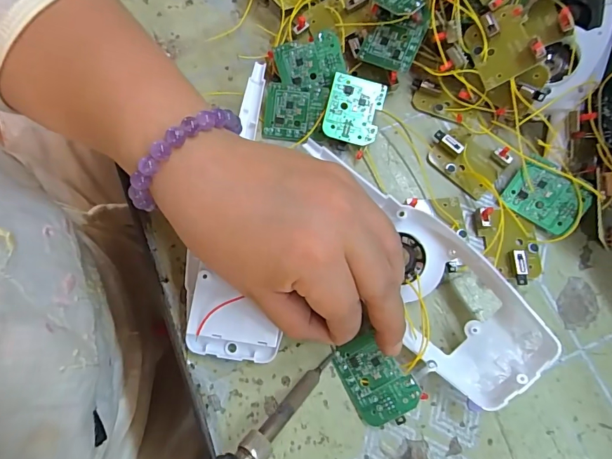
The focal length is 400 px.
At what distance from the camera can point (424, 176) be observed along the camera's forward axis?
251 mm

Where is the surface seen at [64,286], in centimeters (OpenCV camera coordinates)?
(-14.6, 3.5, 24.3)

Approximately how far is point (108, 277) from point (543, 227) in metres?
0.311

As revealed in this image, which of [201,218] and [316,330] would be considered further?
[316,330]

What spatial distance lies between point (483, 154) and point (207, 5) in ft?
0.711

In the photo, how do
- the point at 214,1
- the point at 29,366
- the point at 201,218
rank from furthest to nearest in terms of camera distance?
the point at 214,1 > the point at 29,366 > the point at 201,218

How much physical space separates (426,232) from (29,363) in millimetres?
228

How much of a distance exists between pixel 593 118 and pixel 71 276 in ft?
1.054

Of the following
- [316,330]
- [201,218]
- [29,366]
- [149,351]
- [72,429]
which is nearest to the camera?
[201,218]

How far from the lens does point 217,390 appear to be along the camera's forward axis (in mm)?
212

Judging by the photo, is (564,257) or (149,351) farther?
(149,351)

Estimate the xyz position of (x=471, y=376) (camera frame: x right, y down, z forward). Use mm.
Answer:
(83, 74, 202)

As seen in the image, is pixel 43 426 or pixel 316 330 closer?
pixel 316 330

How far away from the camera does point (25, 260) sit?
22.5cm

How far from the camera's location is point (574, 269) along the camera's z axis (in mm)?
233

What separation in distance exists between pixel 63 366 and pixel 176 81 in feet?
0.564

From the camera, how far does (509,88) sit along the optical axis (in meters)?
0.241

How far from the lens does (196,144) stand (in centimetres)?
17.5

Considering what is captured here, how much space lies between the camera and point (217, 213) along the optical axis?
0.164 metres

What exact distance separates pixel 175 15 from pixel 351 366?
0.262 meters

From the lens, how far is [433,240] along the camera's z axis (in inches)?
8.59

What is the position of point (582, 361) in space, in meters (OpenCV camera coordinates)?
(0.151, 0.072, 0.218)

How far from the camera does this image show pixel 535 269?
23.1cm
